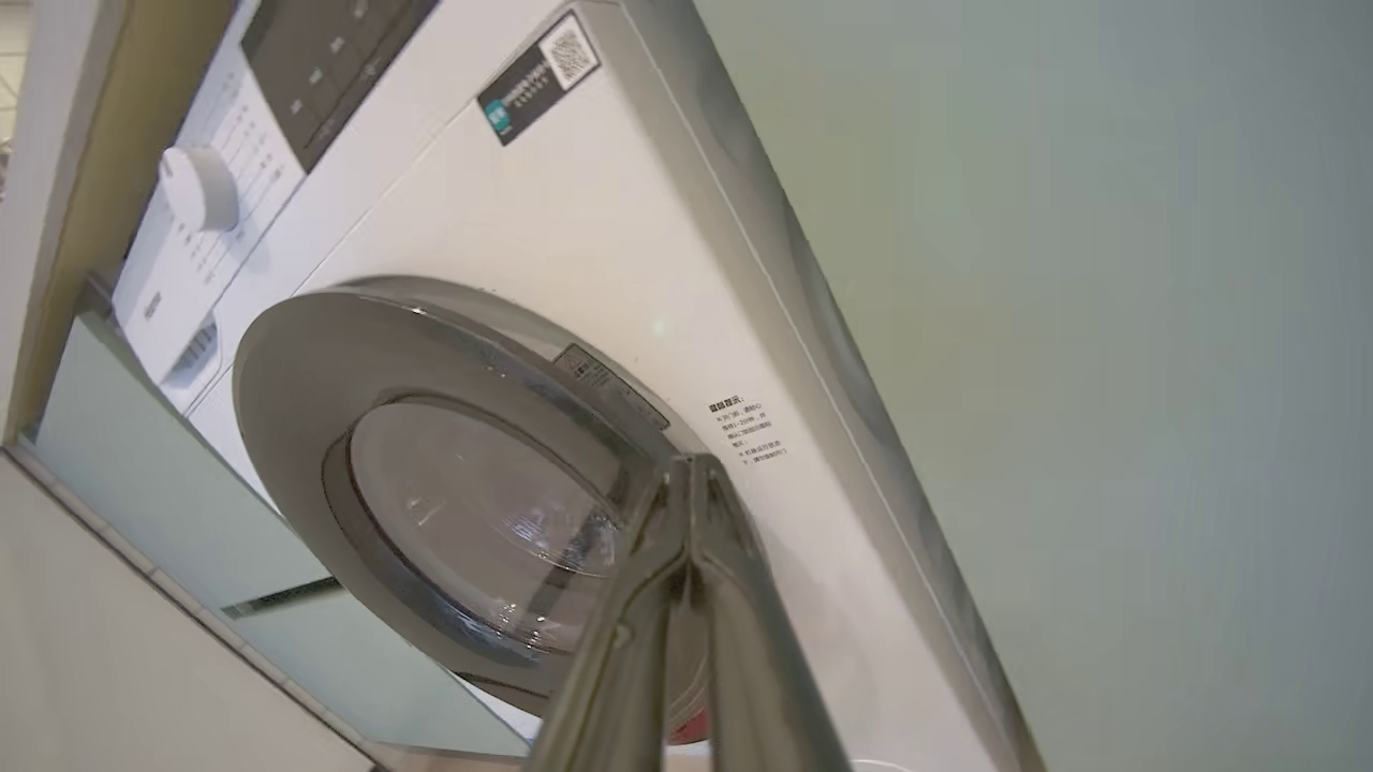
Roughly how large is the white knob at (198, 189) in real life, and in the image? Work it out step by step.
True size ~ 5.5 cm
Edges: (198, 146), (198, 232)
Size in pixels = 232 - 146 = 86 px
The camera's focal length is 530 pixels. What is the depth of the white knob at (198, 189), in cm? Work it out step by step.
Depth = focal length * true size / size in pixels = 530 * 5.5 / 86 = 33.9 cm
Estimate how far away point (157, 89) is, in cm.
31.4
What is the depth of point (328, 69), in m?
0.27
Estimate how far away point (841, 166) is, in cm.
22.5
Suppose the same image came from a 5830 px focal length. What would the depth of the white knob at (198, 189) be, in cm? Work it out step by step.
Depth = focal length * true size / size in pixels = 5830 * 5.5 / 86 = 372.8 cm
